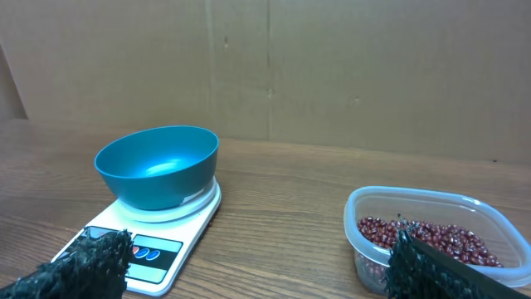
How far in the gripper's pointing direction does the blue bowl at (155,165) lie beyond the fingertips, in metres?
Close to 0.325 m.
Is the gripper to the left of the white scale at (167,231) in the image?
no
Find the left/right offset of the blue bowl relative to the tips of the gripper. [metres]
0.183 m to the left.
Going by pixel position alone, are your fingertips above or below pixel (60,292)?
The fingertips appear above pixel (60,292) in the picture.
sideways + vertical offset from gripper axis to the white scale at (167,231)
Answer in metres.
You'd move 0.124 m to the left and 0.166 m down.
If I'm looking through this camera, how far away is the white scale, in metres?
It's roughly 0.341 m from the lens.
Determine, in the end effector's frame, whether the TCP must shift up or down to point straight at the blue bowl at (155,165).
For pointing at the blue bowl at (155,165), the required vertical shift in gripper coordinates is down.
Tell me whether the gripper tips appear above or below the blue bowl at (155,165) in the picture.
The gripper tips appear below the blue bowl at (155,165) in the picture.
